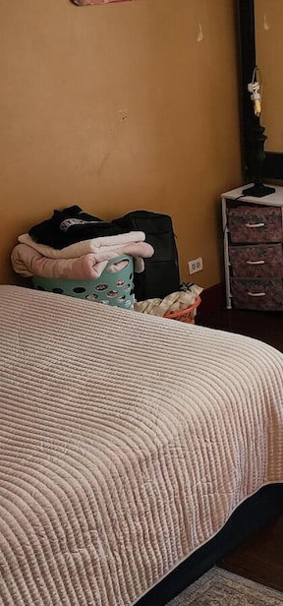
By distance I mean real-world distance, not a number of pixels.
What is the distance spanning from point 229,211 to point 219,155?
0.34 meters

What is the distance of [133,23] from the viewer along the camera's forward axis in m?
4.19

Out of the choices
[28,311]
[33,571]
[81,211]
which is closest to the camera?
[33,571]

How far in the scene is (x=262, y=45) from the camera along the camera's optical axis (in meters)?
4.65

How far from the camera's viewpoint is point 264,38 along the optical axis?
15.2ft

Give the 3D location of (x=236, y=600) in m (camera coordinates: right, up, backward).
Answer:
(0.26, -0.83, -2.46)

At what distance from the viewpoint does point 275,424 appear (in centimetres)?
266

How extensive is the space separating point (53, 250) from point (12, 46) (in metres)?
0.78

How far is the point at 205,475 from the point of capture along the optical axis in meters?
2.41

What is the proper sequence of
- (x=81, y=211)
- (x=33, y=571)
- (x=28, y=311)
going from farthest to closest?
1. (x=81, y=211)
2. (x=28, y=311)
3. (x=33, y=571)

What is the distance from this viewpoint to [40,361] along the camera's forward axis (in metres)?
2.79

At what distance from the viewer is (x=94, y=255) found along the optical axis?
141 inches

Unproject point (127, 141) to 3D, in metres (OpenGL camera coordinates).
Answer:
(-0.06, 0.71, -4.26)

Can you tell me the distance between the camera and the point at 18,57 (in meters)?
3.73

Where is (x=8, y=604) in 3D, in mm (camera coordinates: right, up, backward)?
(-288, -641, -1904)

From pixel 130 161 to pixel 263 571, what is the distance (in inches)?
88.5

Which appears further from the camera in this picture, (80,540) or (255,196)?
(255,196)

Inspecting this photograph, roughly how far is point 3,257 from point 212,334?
4.08ft

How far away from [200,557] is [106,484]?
0.57m

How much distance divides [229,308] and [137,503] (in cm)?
264

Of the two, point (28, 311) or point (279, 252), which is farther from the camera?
point (279, 252)

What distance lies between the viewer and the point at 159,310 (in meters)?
3.87

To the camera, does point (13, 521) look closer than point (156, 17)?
Yes
